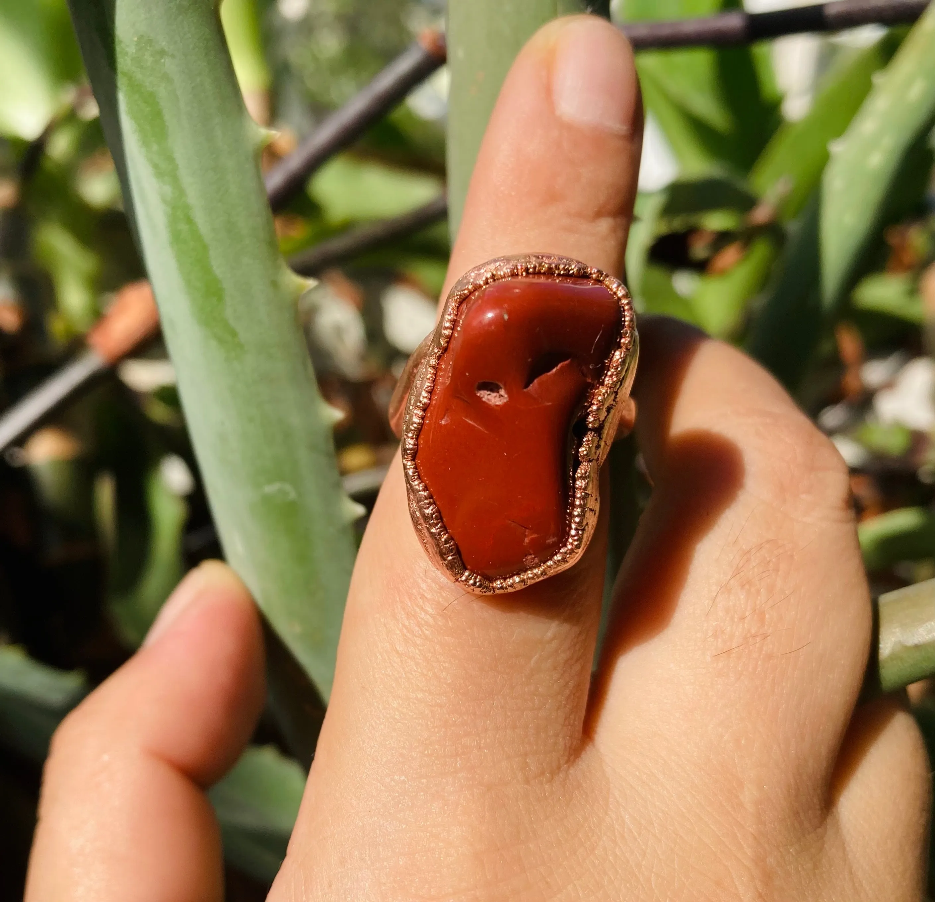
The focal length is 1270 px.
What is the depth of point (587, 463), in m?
0.119
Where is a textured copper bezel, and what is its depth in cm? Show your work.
Position in the image: (584, 450)
Edges: (478, 593), (562, 259)
Span in the image = √((562 - 478)² + (593 - 259)²) = 344 px
Real span ≈ 3.2 cm
Distance from the camera = focal length · real span / span in the image = 1270 · 3.2 / 344 = 11.8 cm
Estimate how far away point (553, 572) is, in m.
0.122
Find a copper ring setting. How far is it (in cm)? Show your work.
Position in the image: (516, 419)
Edges: (471, 590), (555, 256)
Span in the image = √((555 - 471)² + (590 - 256)²) = 344 px
Real span ≈ 3.2 cm
Distance from the camera = focal length · real span / span in the image = 1270 · 3.2 / 344 = 11.8 cm
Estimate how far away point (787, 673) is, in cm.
12.7
